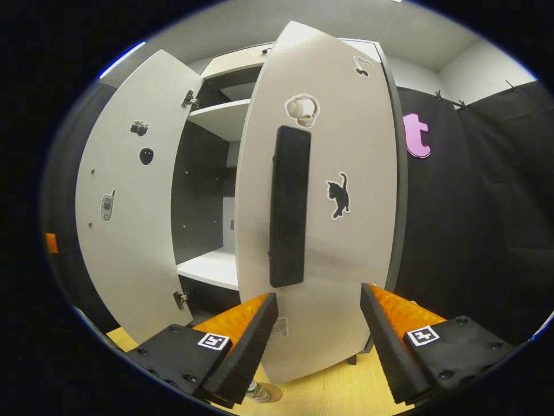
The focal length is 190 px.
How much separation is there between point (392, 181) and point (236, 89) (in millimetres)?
595

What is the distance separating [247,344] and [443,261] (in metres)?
1.03

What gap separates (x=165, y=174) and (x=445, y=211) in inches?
44.11

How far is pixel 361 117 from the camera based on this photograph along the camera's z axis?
25.4cm

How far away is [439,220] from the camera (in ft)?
2.08

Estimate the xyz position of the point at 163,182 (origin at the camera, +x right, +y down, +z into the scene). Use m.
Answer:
(-0.278, -0.068, 0.378)

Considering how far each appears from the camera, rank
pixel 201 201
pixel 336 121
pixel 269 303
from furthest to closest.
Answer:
pixel 201 201, pixel 336 121, pixel 269 303

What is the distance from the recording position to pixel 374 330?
0.263 ft

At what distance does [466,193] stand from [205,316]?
4.384ft

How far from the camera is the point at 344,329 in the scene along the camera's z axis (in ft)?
0.92

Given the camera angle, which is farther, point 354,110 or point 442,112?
point 442,112

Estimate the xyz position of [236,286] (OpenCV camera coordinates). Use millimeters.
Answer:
(-97, 194, 371)

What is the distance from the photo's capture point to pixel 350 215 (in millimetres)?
260

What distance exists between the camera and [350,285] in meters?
0.27

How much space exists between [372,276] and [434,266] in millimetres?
734

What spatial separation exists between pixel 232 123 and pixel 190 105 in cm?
15.1

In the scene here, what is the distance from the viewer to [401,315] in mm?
74

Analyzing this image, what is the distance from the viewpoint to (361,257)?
0.27 m

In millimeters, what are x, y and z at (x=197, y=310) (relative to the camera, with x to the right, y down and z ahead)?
(-293, 380, 493)

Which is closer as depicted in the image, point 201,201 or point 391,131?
point 391,131

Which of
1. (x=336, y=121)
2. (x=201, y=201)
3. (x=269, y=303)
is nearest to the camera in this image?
(x=269, y=303)

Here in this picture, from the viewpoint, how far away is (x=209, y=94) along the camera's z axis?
45.5 cm

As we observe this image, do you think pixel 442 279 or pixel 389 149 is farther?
pixel 442 279
